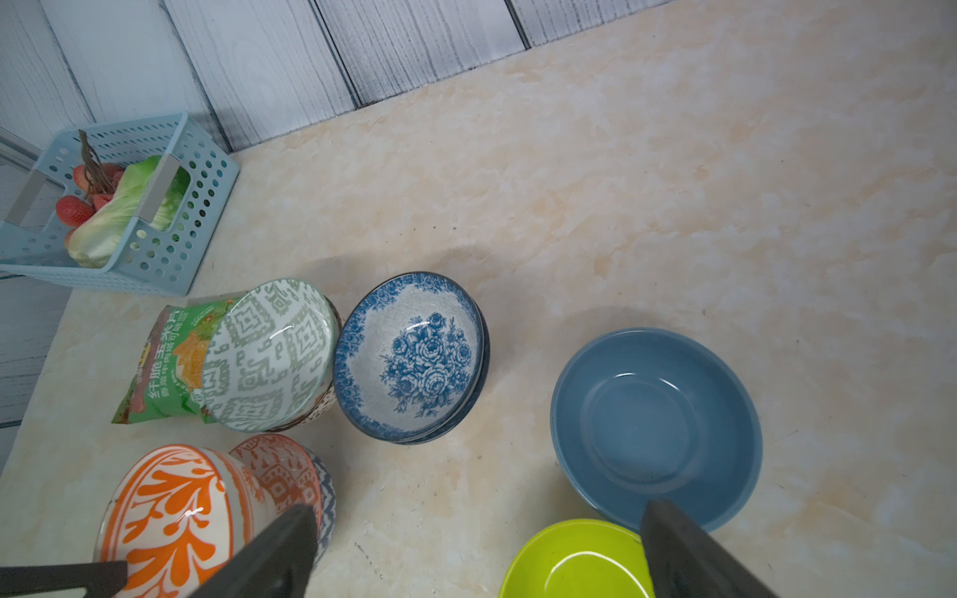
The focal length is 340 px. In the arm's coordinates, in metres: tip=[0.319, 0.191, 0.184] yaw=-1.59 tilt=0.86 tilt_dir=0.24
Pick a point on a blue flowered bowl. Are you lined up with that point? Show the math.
Blue flowered bowl: at (410, 345)
Where the gripper would land if lowered straight down: (543, 470)
Error right in the picture ≈ -0.100 m
Error up in the picture ≈ 0.087 m
Picture right, in the arm's axes = (cos(yaw), sin(yaw)) = (cos(-1.59), sin(-1.59)) = (-0.019, -1.000)
Picture up, in the arm's axes = (-sin(yaw), cos(yaw)) = (1.000, -0.019)
Move = error right * picture right + error up * picture up = -0.100 * (-0.019, -1.000) + 0.087 * (1.000, -0.019) = (0.089, 0.098) m
New position = tip + move = (0.319, 0.191) + (0.089, 0.098) = (0.408, 0.289) m
Distance to move = sqrt(0.089^2 + 0.098^2) = 0.132 m
Lined up (within 0.02 m)? 0.132 >= 0.02, so no
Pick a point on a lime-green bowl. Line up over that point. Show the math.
Lime-green bowl: at (583, 557)
Where the gripper would land if lowered straight down: (543, 470)
Error right in the picture ≈ 0.024 m
Error up in the picture ≈ -0.047 m
Picture right, in the arm's axes = (cos(yaw), sin(yaw)) = (cos(-1.59), sin(-1.59)) = (-0.019, -1.000)
Picture up, in the arm's axes = (-sin(yaw), cos(yaw)) = (1.000, -0.019)
Move = error right * picture right + error up * picture up = 0.024 * (-0.019, -1.000) + (-0.047) * (1.000, -0.019) = (-0.047, -0.023) m
New position = tip + move = (0.319, 0.191) + (-0.047, -0.023) = (0.272, 0.168) m
Distance to move = sqrt((-0.047)^2 + (-0.023)^2) = 0.052 m
Lined up already (within 0.02 m)? 0.052 >= 0.02, so no
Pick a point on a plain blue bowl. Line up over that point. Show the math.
Plain blue bowl: at (656, 428)
Where the gripper would land if lowered straight down: (543, 470)
Error right in the picture ≈ 0.080 m
Error up in the picture ≈ 0.027 m
Picture right, in the arm's axes = (cos(yaw), sin(yaw)) = (cos(-1.59), sin(-1.59)) = (-0.019, -1.000)
Picture up, in the arm's axes = (-sin(yaw), cos(yaw)) = (1.000, -0.019)
Move = error right * picture right + error up * picture up = 0.080 * (-0.019, -1.000) + 0.027 * (1.000, -0.019) = (0.025, -0.081) m
New position = tip + move = (0.319, 0.191) + (0.025, -0.081) = (0.344, 0.110) m
Distance to move = sqrt(0.025^2 + (-0.081)^2) = 0.085 m
Lined up already (within 0.02 m)? 0.085 >= 0.02, so no
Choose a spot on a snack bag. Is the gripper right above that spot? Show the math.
Snack bag: at (167, 378)
Where the gripper would land if lowered straight down: (543, 470)
Error right in the picture ≈ -0.350 m
Error up in the picture ≈ 0.069 m
Picture right, in the arm's axes = (cos(yaw), sin(yaw)) = (cos(-1.59), sin(-1.59)) = (-0.019, -1.000)
Picture up, in the arm's axes = (-sin(yaw), cos(yaw)) = (1.000, -0.019)
Move = error right * picture right + error up * picture up = -0.350 * (-0.019, -1.000) + 0.069 * (1.000, -0.019) = (0.076, 0.349) m
New position = tip + move = (0.319, 0.191) + (0.076, 0.349) = (0.395, 0.540) m
Distance to move = sqrt(0.076^2 + 0.349^2) = 0.357 m
Lined up (within 0.02 m)? 0.357 >= 0.02, so no
